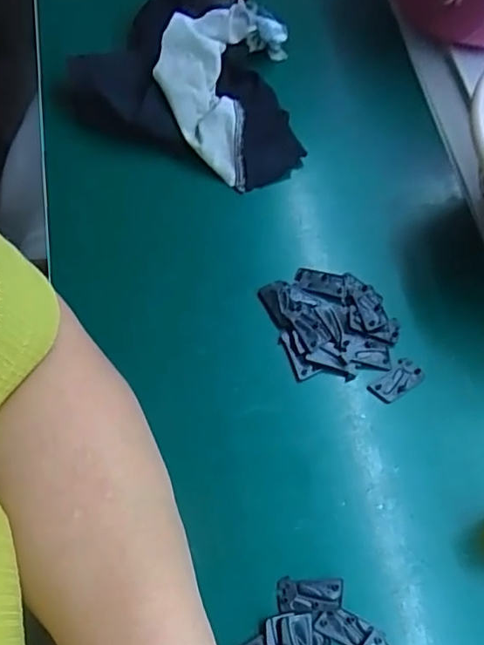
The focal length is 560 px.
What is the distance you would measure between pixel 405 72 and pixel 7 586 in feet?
1.550

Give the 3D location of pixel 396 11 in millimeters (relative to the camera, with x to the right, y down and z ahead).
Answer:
(119, -240, 516)

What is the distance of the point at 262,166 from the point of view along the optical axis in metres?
0.428

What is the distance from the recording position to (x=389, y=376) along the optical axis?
0.359 m

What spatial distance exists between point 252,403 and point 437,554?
13.6cm

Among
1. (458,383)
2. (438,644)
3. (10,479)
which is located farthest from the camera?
(458,383)

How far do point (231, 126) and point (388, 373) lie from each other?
0.204 meters

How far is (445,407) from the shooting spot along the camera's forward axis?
1.165 feet

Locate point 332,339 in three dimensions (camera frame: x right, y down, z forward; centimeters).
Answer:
(5.5, 1.4, 36.4)

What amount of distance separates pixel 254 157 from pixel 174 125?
0.063 meters

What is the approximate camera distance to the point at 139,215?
0.417m

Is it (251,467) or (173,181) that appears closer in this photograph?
(251,467)

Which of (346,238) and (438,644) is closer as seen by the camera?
(438,644)

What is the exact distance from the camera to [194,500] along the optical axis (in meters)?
0.311

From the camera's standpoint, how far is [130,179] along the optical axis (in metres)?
0.429

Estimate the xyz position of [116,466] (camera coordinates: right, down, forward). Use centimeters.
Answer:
(-5.9, 6.8, 24.9)

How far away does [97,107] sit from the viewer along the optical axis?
1.421ft

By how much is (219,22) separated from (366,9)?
0.167 metres

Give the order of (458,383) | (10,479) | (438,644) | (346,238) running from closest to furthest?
(10,479) < (438,644) < (458,383) < (346,238)

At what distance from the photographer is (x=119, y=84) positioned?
1.412ft

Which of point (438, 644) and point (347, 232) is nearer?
point (438, 644)

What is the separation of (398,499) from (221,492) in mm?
103

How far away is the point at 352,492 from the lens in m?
0.318
